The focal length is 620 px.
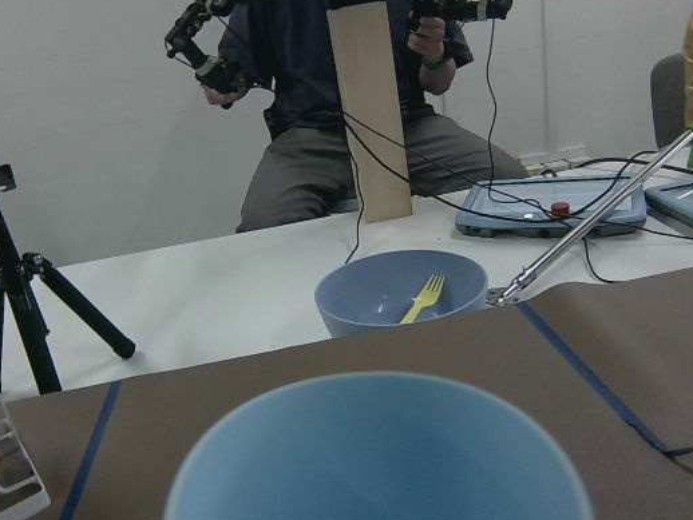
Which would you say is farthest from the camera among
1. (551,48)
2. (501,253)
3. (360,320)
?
(551,48)

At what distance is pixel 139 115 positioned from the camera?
2248mm

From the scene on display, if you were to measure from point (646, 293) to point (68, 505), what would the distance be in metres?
0.530

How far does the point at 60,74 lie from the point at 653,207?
76.86 inches

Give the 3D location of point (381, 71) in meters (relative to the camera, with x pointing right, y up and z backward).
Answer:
(0.063, 0.335, -1.107)

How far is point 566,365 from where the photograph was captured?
51.4 centimetres

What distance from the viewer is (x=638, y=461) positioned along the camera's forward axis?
40.7cm

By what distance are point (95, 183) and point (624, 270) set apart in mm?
1977

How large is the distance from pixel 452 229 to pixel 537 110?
1.649 metres

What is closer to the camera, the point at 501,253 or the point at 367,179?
the point at 501,253

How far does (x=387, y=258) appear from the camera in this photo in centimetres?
79.0

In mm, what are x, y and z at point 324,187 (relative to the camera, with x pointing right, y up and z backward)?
(-49, 161, -1381)

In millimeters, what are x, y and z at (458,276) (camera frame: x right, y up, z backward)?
(132, -19, -742)

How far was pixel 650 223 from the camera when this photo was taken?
3.284ft

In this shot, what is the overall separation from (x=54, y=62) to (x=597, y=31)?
2.037 meters

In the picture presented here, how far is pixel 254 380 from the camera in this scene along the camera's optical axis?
556mm

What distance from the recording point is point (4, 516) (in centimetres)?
42.6

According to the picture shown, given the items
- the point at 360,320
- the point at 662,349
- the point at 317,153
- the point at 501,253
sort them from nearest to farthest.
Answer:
the point at 662,349
the point at 360,320
the point at 501,253
the point at 317,153

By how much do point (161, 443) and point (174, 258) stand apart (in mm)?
721

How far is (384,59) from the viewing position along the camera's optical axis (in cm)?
110.1

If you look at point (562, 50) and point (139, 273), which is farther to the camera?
point (562, 50)

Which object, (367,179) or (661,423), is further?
(367,179)

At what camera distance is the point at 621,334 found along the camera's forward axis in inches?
21.31
